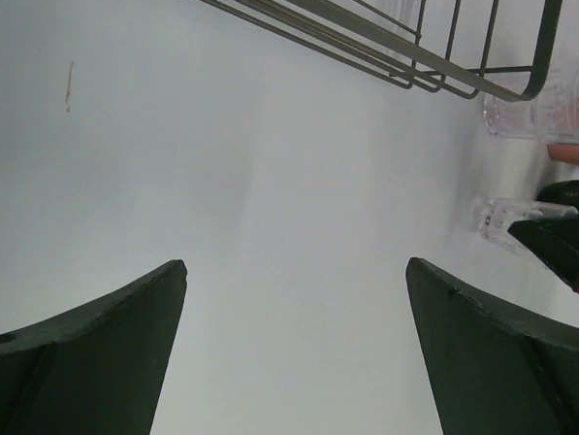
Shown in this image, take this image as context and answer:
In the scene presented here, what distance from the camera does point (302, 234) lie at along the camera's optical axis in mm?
289

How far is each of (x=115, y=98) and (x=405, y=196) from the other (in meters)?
0.248

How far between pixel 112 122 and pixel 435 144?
280 millimetres

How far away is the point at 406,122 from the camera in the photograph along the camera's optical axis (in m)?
0.332

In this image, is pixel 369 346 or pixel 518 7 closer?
pixel 369 346

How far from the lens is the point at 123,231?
0.726ft

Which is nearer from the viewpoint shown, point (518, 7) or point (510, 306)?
point (510, 306)

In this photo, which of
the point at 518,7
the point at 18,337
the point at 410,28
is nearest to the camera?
the point at 18,337

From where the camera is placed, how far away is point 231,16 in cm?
23.6

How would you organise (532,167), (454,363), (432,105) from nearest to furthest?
(454,363) → (432,105) → (532,167)

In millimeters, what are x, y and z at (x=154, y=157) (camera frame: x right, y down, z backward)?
(-79, -35, -224)

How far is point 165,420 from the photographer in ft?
0.824

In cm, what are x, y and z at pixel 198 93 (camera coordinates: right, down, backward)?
(-5.5, -7.5, -23.2)

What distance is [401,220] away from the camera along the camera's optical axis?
0.346 meters

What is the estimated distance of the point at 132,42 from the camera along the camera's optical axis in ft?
0.686

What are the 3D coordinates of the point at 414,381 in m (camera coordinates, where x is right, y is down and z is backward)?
(0.133, 0.174, -0.395)

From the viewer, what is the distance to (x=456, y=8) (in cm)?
33.6

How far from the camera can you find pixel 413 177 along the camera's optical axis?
347 millimetres

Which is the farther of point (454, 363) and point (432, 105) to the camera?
point (432, 105)

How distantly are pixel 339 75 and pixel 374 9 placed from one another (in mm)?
56

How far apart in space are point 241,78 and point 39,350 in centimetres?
21.1

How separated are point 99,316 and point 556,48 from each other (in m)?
0.571

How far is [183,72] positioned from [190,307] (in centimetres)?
14.6
